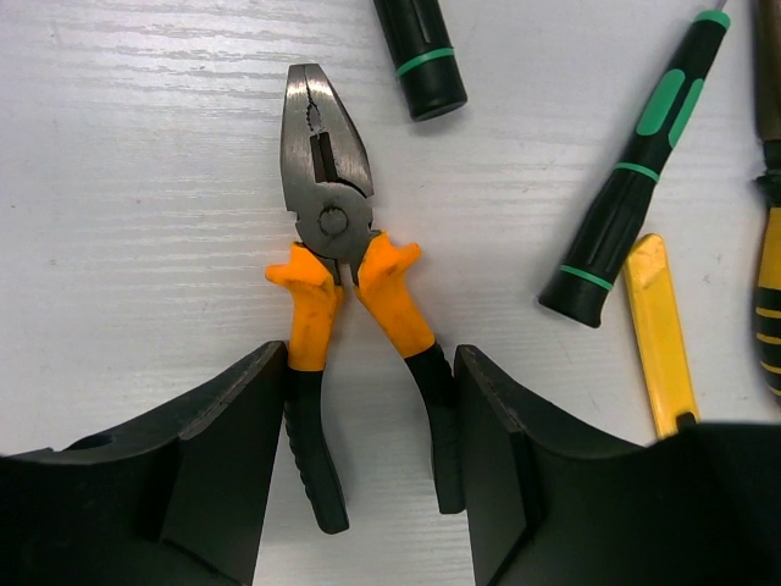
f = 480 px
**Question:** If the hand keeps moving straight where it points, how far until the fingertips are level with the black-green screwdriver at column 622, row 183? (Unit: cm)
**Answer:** Roughly 3.4 cm ahead of the tips.

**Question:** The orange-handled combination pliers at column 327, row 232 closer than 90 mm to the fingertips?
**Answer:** yes

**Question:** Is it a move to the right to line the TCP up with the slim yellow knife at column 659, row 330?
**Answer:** yes

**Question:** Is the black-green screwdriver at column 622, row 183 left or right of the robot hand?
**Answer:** Confirmed: right.

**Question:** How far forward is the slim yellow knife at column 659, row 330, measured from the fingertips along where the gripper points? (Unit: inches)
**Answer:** Still 0.4 in.

